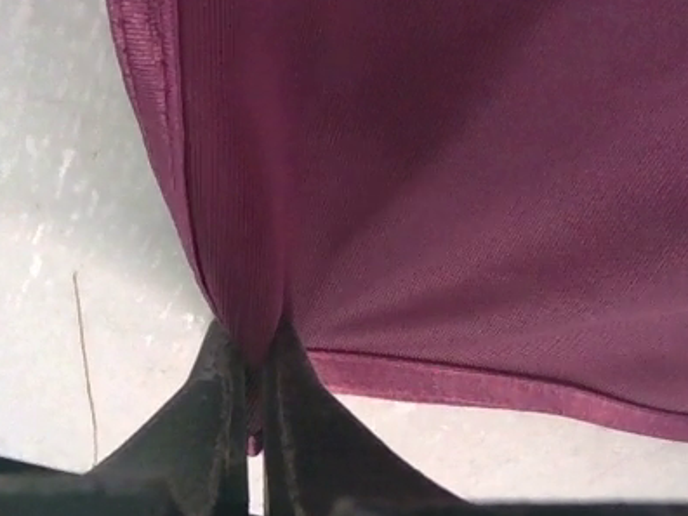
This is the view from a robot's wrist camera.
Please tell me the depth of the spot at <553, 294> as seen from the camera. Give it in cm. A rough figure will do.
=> 15 centimetres
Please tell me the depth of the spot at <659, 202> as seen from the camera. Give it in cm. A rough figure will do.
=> 13 centimetres
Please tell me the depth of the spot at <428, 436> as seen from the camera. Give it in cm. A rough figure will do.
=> 18 centimetres
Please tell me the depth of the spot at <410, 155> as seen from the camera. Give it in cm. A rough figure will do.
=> 12 centimetres
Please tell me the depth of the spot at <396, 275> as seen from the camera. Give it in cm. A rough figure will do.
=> 14 centimetres
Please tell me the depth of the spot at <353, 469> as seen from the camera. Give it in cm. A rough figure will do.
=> 8 centimetres
